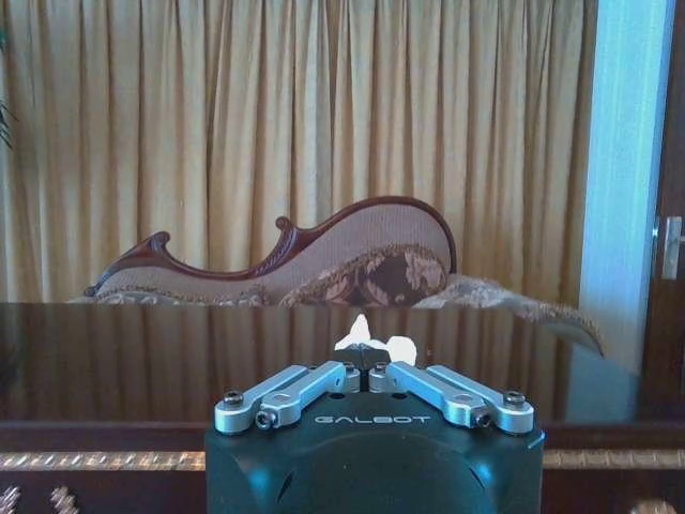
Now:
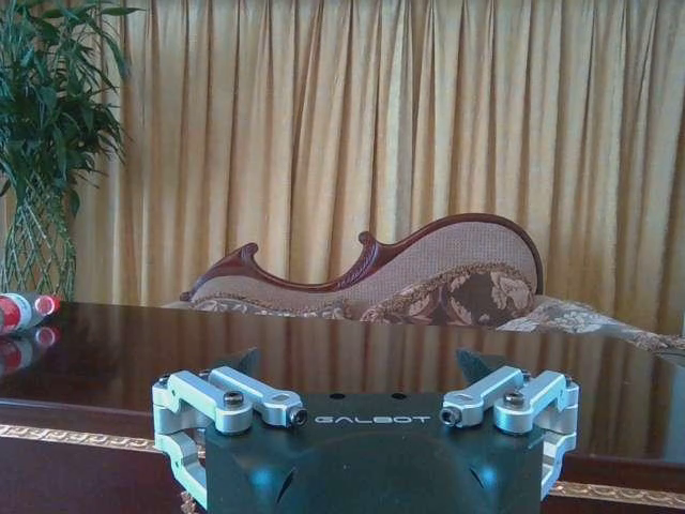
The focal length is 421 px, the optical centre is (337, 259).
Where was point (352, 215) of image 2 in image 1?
[272, 201]
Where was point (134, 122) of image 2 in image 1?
[21, 100]
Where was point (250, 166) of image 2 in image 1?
[162, 150]
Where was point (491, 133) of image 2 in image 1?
[408, 117]
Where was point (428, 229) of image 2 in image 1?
[345, 213]
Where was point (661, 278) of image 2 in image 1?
[562, 255]
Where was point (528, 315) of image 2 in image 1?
[440, 293]
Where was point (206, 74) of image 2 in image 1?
[106, 49]
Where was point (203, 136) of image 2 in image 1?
[107, 117]
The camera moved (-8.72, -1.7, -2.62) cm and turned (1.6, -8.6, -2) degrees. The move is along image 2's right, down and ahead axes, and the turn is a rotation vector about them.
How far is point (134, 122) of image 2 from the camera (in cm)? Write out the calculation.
Same point in image 1: (21, 100)
Lens distortion: small
Without the rotation = (21, 100) rotated by (-1.6, 8.6, 2) degrees = (118, 118)
Shift in x = 118 - 134 = -16 px
Pixels from centre = 118 - 337 = -219 px
Depth = (focal length · move right - pixels from centre · move ahead) / shift = (421 · (-8.72) - (-219) · (-2.62)) / (-16) = (-3671.12 - 573.78) / (-16) = -4244.9 / (-16) = 265.3 cm
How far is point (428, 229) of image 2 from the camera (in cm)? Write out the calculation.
Same point in image 1: (345, 213)
Lens distortion: small
Without the rotation = (345, 213) rotated by (-1.6, 8.6, 2) degrees = (410, 226)
Shift in x = 410 - 428 = -18 px
Pixels from centre = 410 - 337 = 73 px
Depth = (focal length · move right - pixels from centre · move ahead) / shift = (421 · (-8.72) - 73 · (-2.62)) / (-18) = (-3671.12 - (-191.26)) / (-18) = -3479.86 / (-18) = 193.3 cm
